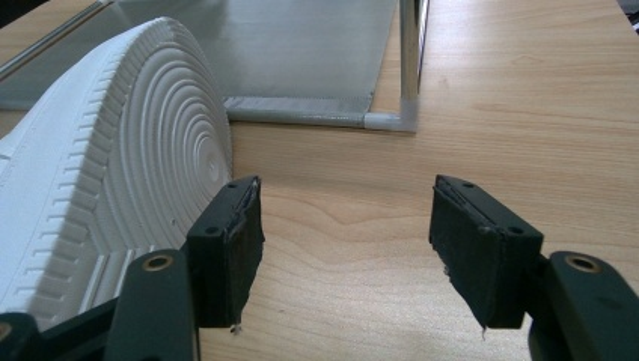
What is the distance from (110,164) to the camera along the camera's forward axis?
114mm

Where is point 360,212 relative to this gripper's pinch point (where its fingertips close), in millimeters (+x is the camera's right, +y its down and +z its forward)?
(15, 12, 77)

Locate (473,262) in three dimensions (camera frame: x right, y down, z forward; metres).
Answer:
(0.038, 0.020, 0.079)

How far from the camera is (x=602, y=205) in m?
0.168

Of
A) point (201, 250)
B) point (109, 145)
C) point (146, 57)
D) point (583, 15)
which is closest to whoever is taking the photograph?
point (201, 250)

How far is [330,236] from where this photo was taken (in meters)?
0.183

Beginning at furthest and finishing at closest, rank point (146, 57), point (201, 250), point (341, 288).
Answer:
point (341, 288)
point (146, 57)
point (201, 250)

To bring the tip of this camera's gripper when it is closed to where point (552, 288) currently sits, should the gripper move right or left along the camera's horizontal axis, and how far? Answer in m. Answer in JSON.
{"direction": "right", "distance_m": 0.037}

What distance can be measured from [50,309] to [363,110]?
199 millimetres

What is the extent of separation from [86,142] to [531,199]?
206 mm

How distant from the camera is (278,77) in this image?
0.286 metres

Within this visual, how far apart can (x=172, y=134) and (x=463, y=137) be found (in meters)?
0.173

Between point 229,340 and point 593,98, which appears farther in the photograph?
point 593,98

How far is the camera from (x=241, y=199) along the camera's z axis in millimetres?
86

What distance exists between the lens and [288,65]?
297 mm

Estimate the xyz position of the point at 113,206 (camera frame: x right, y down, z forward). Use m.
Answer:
(-0.072, 0.009, 0.114)

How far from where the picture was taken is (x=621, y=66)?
229mm

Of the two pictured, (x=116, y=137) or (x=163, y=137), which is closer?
(x=116, y=137)

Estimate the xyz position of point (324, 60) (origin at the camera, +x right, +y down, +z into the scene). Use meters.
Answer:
(0.005, -0.106, 0.291)

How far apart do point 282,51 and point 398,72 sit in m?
0.117

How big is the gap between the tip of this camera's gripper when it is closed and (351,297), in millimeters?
71

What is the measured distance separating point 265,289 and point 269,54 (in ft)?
0.751

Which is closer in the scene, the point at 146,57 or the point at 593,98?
the point at 146,57

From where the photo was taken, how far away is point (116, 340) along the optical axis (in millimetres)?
48

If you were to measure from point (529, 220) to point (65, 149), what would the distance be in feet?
0.674

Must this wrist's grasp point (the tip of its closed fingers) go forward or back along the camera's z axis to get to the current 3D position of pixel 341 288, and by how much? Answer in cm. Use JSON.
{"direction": "forward", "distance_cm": 5.2}

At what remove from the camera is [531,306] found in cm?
7.0
